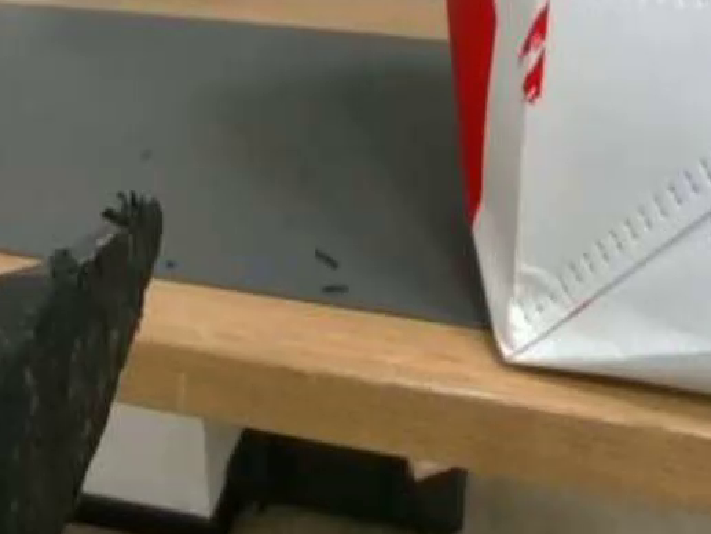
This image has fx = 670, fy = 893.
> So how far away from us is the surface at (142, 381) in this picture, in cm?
27.7 cm
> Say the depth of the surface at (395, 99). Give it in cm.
49.0 cm
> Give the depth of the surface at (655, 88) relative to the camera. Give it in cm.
20.8 cm
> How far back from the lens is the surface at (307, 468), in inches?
51.6 in
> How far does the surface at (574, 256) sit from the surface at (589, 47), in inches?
2.1 in
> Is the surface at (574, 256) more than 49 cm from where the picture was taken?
no
